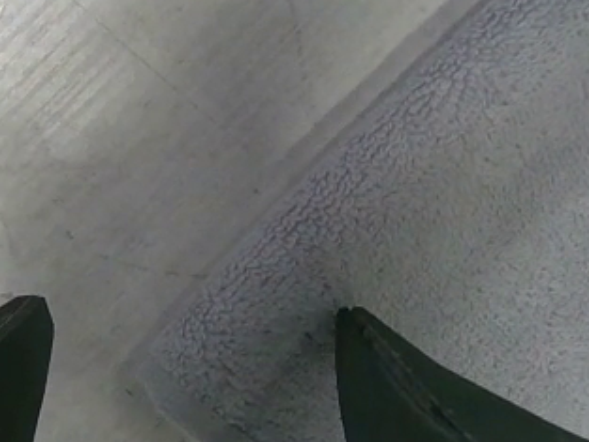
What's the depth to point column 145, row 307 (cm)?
roughly 15.6cm
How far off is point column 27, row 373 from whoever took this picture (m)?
roughly 0.131m
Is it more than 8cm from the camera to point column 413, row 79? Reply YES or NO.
YES
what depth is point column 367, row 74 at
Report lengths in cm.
roughly 15.5cm
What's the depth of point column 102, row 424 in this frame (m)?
roughly 0.160m
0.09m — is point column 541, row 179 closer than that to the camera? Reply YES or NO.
NO
